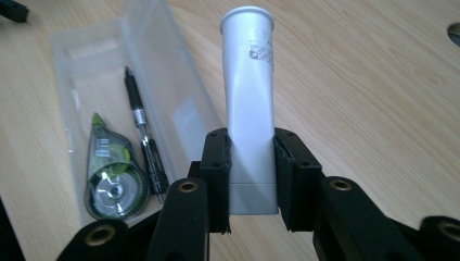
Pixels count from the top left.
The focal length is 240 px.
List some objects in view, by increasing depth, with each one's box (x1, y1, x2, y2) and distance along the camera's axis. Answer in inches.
1. green correction tape: [86, 113, 150, 219]; 7.5 in
2. black pen: [125, 66, 167, 204]; 8.0 in
3. clear plastic case: [51, 0, 223, 225]; 10.0 in

